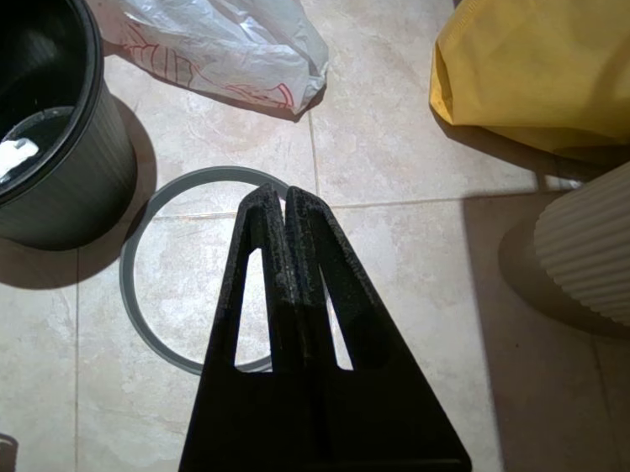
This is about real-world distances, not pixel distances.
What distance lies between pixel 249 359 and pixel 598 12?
1.584 ft

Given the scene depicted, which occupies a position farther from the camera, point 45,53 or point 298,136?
point 298,136

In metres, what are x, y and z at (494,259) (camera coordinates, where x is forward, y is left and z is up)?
(0.695, -0.214, -0.028)

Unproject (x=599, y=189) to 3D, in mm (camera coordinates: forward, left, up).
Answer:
(516, -249, 42)

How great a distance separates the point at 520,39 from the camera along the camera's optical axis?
56.5cm

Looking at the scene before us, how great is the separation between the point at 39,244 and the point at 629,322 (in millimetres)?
620

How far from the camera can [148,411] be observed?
0.61m

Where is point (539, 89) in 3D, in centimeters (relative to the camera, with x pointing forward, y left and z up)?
(57.5, -22.3, 14.8)

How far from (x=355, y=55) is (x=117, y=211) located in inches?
14.72

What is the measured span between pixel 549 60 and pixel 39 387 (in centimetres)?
65.3

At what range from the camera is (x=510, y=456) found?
649mm

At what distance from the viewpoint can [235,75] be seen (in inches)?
24.85

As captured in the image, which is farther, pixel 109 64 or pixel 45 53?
pixel 109 64

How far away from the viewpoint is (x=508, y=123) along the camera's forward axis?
631 millimetres

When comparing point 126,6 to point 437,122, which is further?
point 437,122

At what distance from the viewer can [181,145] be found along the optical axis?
2.237 feet

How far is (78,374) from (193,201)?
24.9cm

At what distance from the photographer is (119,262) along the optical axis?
0.64m

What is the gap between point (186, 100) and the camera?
69.5 cm

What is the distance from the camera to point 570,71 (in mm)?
546

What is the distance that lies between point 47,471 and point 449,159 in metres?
0.61
